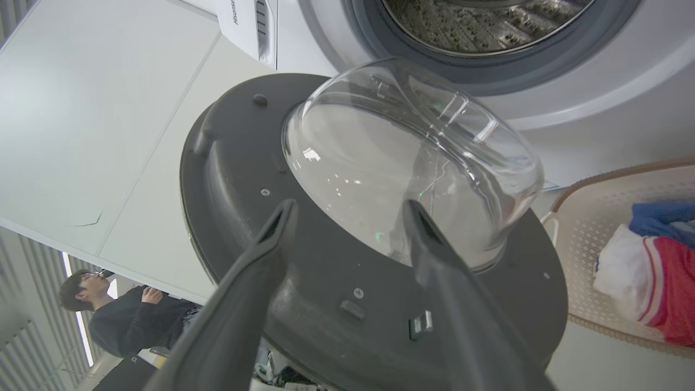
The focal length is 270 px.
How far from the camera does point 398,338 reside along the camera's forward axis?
168 mm

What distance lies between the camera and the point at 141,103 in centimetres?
88.8

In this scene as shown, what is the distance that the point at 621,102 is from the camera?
0.36 m

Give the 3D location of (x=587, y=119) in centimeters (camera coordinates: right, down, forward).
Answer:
(38.0, -11.3, 40.6)

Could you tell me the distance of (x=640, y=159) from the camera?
0.44 meters

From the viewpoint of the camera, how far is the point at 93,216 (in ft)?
2.98

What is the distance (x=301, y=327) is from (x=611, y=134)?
552 mm

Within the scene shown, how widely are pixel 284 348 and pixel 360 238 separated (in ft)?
0.30

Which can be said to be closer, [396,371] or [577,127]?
[396,371]

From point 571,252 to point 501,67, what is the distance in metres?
0.36

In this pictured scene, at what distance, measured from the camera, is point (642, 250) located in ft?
1.21

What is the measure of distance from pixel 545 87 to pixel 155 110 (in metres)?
1.07

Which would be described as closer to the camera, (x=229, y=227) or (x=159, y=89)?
(x=229, y=227)

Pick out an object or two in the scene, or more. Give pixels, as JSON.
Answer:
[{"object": "person", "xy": [130, 315]}]

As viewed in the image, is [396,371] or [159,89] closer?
[396,371]

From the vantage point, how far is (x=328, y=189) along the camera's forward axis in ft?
0.74

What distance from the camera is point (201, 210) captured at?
0.19 meters

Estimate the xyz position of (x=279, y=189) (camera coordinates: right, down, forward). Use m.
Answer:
(-0.053, -0.002, 0.216)
